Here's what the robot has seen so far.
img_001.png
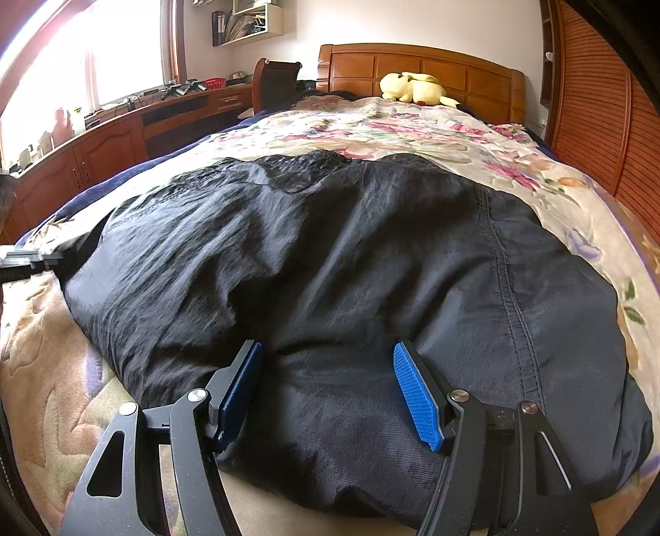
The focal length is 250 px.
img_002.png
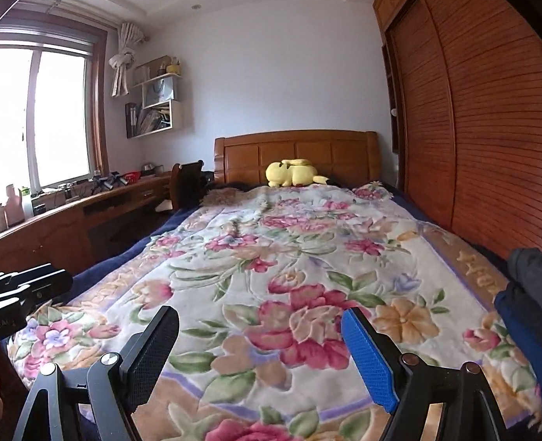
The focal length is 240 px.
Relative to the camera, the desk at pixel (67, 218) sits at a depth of 976 millimeters.
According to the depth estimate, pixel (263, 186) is 1786 millimeters from the camera.
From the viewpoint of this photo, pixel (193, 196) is 1653 millimeters away.
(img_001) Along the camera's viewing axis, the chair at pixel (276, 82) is 1030 millimeters out.
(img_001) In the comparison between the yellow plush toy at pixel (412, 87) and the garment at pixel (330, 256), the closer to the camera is the garment.
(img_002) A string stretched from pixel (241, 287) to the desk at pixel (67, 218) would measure 1129 millimeters.
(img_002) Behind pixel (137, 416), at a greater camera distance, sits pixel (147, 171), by 1932 millimeters.
